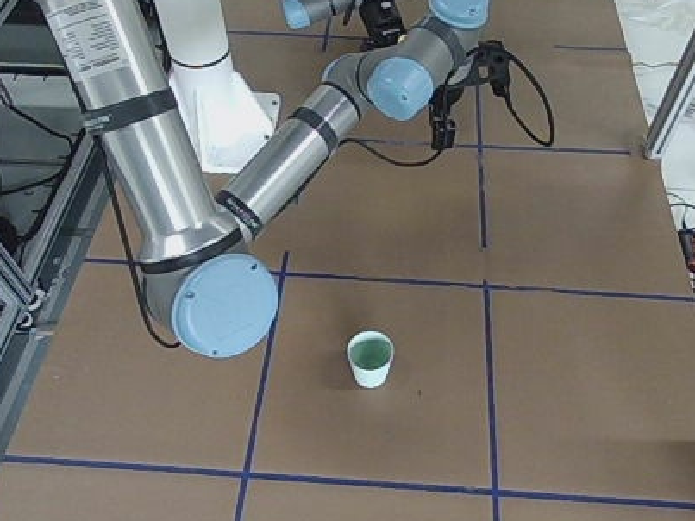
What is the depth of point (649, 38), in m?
1.888
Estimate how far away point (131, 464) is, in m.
1.032
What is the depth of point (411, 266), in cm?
126.7
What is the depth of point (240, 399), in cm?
110.0
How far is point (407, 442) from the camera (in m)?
1.056
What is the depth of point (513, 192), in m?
1.386
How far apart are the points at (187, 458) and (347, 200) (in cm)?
62.6
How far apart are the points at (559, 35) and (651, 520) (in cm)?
128.8
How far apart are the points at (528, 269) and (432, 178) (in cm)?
30.6
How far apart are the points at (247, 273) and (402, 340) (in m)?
0.536
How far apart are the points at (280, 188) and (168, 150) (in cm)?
24.0
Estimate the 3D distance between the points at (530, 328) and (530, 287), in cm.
9.5
